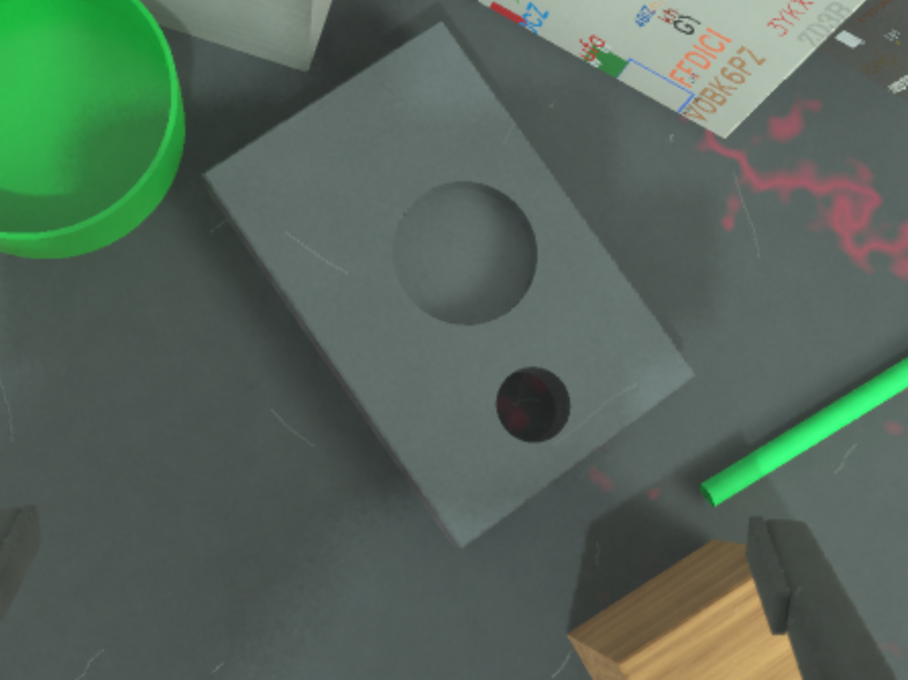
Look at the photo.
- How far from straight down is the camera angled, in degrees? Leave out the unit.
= 10
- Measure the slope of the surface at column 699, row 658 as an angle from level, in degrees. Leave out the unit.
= 0
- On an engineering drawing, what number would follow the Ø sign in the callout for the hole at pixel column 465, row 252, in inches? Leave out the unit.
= 1
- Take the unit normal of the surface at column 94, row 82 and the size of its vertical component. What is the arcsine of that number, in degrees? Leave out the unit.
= 90
